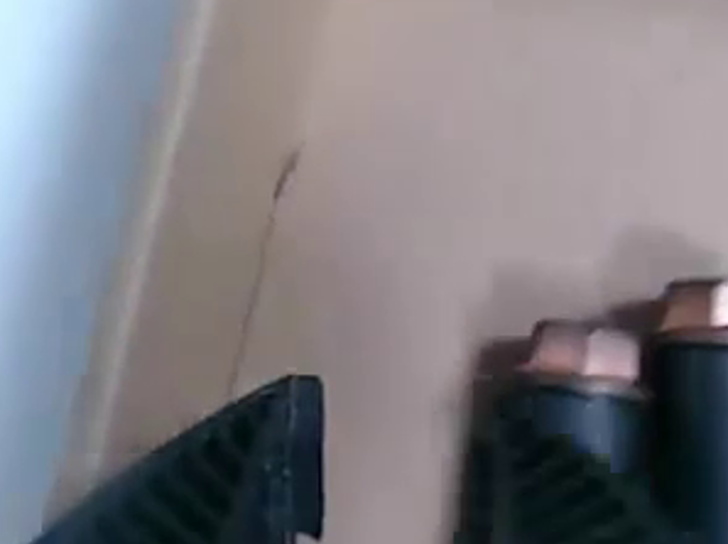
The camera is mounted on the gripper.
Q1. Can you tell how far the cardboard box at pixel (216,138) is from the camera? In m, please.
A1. That's 0.140 metres.

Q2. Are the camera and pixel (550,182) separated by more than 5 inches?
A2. Yes.

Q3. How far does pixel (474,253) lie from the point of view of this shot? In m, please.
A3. About 0.170 metres.

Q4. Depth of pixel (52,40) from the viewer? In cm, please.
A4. About 18.9 centimetres.

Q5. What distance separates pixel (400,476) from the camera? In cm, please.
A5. About 16.7 centimetres.

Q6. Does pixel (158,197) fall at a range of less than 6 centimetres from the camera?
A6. No.

